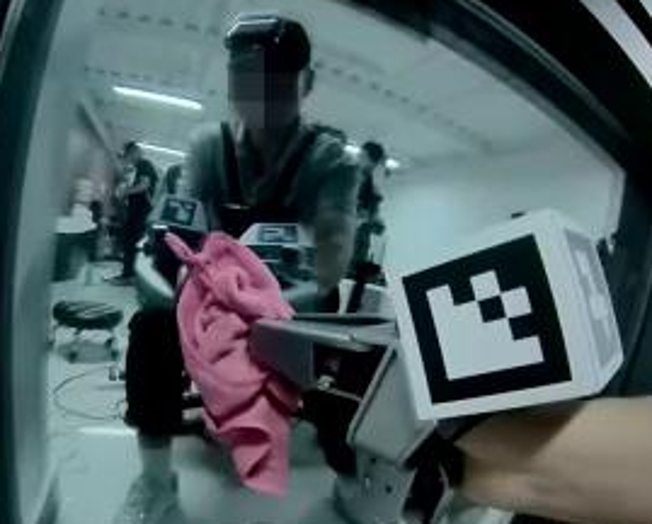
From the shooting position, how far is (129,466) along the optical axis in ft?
2.356

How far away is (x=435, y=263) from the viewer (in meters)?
0.149

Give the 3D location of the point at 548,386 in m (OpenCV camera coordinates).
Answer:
(0.082, 0.040, 0.121)

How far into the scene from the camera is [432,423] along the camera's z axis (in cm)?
14.8

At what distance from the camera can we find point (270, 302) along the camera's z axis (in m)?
0.253

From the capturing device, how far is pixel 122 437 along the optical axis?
832mm

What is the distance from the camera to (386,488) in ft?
0.568

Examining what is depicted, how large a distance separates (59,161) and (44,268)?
0.159 m

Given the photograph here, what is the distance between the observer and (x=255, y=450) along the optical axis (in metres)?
0.200

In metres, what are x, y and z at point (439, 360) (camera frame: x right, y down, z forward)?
(0.046, 0.037, 0.142)

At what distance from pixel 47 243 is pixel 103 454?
0.625 metres

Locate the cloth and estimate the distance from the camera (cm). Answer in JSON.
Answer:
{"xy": [233, 357], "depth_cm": 22.8}

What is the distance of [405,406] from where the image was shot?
0.154 meters

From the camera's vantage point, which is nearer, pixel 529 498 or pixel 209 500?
pixel 529 498

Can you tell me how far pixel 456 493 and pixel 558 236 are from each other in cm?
13.8

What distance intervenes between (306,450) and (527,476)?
104.6 cm

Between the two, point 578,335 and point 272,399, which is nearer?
point 578,335

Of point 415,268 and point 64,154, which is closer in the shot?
point 415,268
